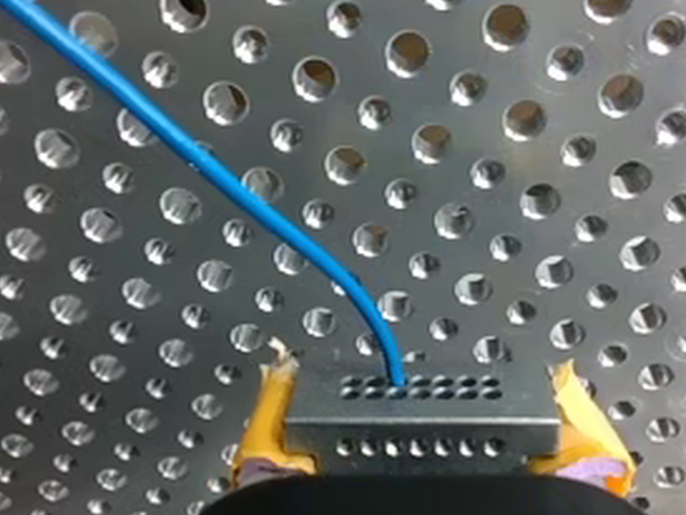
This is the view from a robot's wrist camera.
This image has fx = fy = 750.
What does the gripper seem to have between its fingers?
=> A grey metal block with rows of holes
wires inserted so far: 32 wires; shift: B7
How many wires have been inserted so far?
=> So far, 32 wires have been inserted.
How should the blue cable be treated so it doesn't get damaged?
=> Gently, without sharp bends or tugging
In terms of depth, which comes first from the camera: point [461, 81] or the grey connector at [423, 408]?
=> The grey connector at [423, 408].
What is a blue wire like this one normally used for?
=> Carrying electrical power or signals
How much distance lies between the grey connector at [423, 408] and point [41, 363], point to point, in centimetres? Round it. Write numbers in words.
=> Fourteen centimetres.
